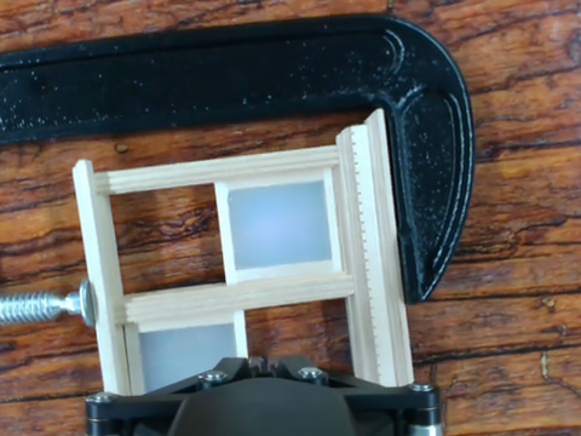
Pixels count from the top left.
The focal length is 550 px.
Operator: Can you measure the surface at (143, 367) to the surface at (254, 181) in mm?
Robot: 110 millimeters
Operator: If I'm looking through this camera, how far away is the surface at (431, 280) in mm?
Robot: 260 millimeters
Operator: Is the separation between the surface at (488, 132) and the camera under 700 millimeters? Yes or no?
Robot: yes
